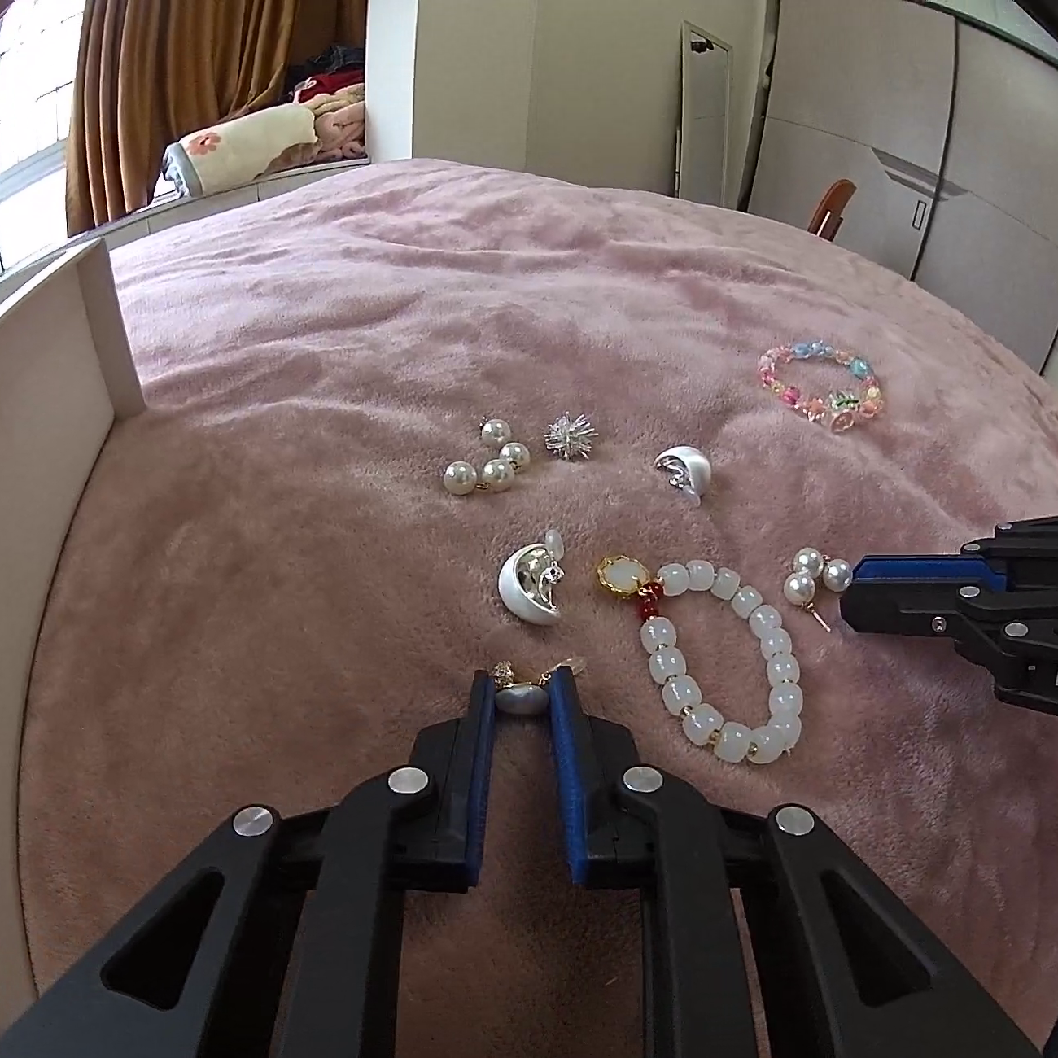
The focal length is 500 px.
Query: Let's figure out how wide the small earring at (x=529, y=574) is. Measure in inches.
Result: 0.7 inches
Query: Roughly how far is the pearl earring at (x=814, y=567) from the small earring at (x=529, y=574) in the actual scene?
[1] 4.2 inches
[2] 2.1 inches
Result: 1
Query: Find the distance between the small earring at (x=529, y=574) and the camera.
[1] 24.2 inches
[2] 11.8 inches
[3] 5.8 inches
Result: 3
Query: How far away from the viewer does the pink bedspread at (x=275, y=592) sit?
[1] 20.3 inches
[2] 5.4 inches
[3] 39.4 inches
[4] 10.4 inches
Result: 2
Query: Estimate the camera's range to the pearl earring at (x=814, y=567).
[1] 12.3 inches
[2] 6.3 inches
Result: 2
